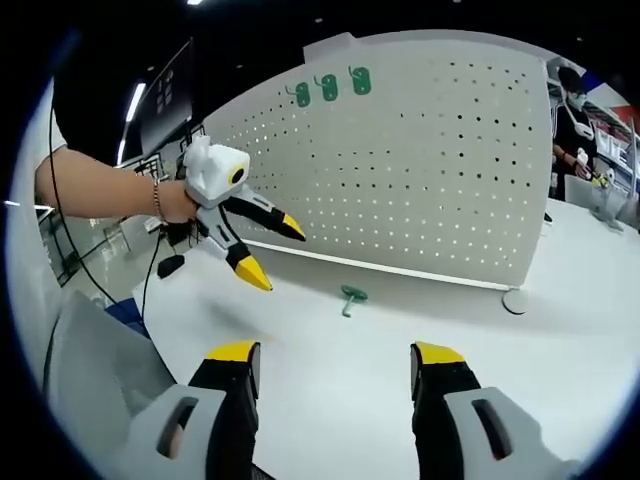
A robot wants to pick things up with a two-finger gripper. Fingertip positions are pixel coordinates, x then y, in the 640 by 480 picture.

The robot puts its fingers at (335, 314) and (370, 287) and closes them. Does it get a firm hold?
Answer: Yes

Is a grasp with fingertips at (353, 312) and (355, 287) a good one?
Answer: Yes

